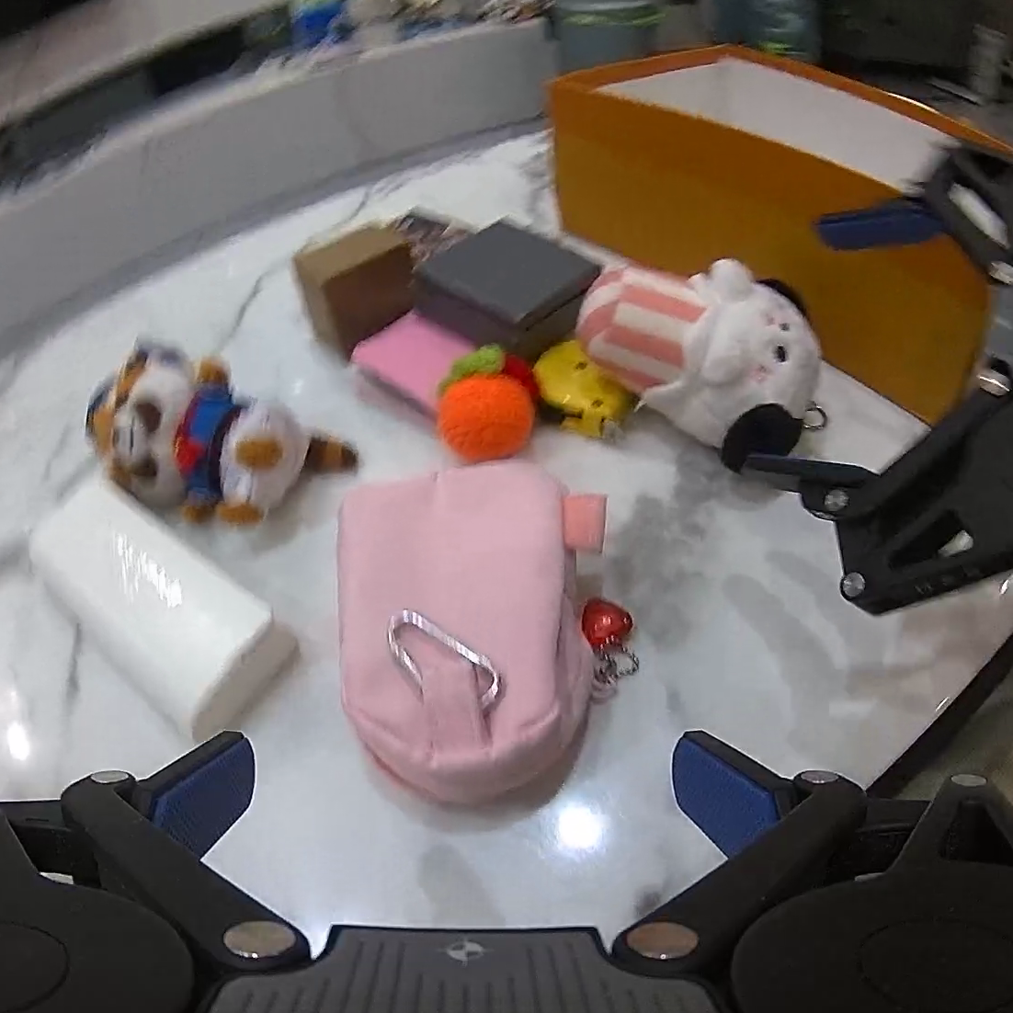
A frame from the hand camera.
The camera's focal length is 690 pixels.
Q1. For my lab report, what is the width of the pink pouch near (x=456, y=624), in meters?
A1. 0.089 m

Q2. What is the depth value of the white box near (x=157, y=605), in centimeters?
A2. 27.4 cm

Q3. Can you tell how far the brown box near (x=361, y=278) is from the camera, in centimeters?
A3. 35.3 cm

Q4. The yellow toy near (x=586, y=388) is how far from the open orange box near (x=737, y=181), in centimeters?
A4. 15.1 cm

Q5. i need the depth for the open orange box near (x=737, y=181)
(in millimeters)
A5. 305 mm

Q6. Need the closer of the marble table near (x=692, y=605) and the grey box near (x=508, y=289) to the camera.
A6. the marble table

